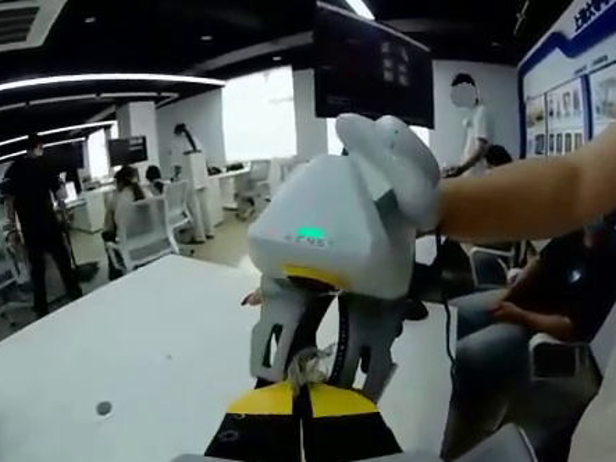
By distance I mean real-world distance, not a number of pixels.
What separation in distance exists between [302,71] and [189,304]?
16.444ft

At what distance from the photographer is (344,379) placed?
0.515 ft

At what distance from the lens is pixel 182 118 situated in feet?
20.008

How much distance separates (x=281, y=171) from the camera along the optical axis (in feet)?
16.251

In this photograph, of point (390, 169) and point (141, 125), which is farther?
point (141, 125)

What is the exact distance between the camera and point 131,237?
2164 millimetres

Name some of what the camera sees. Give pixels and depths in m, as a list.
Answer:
- table (141, 356): 0.598 m

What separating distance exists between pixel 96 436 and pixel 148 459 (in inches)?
5.25

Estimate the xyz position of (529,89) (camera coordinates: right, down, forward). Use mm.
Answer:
(2968, -1932, 2779)

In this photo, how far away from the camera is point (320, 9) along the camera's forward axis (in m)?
0.660

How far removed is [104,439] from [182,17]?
3942 mm

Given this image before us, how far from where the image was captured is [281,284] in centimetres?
16.9

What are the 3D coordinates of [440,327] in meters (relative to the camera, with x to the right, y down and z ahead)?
(0.344, 0.245, 0.679)

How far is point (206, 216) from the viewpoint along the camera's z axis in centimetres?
396.0

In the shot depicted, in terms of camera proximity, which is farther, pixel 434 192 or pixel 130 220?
pixel 130 220

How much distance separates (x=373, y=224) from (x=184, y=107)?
717.4 cm

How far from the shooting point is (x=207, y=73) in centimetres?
493.2

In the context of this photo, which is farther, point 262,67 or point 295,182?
point 262,67
